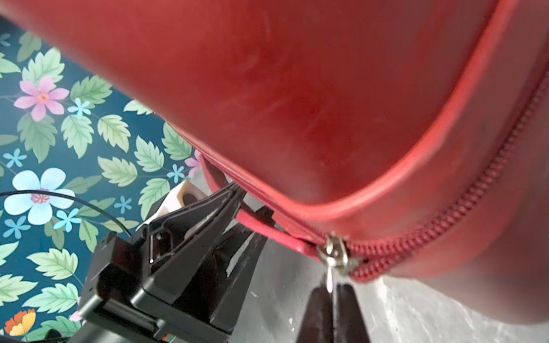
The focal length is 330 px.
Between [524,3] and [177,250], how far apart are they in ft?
0.684

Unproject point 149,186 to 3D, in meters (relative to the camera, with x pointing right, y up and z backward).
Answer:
(-0.245, -0.021, -0.740)

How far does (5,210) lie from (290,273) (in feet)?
1.842

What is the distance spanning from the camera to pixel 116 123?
2.276ft

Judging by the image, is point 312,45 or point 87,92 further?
point 87,92

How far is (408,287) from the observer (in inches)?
8.54

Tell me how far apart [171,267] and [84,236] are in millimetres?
571

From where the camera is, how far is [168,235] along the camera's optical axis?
0.242 meters

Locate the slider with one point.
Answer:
[334,250]

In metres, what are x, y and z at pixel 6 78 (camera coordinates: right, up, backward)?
(-0.434, 0.150, -0.609)

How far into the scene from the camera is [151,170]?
73.7 cm

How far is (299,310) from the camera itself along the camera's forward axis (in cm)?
28.9

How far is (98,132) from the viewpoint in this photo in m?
0.684

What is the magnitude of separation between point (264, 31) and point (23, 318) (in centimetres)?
79.8

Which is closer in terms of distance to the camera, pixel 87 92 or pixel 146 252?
pixel 146 252

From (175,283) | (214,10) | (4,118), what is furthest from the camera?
(4,118)

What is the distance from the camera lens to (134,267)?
0.761ft

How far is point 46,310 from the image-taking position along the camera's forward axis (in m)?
0.703
